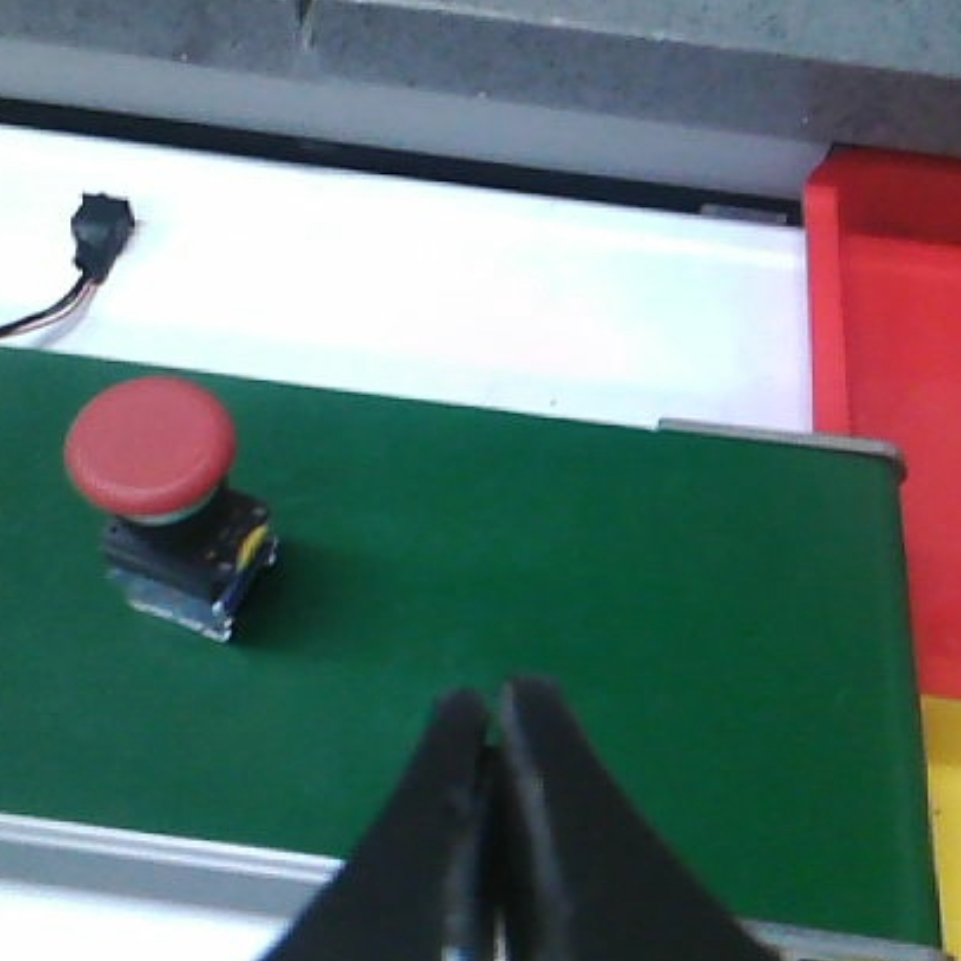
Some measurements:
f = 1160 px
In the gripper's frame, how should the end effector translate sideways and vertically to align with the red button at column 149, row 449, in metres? It's 0.082 metres left and 0.022 metres down.
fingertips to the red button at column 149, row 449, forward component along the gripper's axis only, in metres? The red button at column 149, row 449 is 0.155 metres ahead.
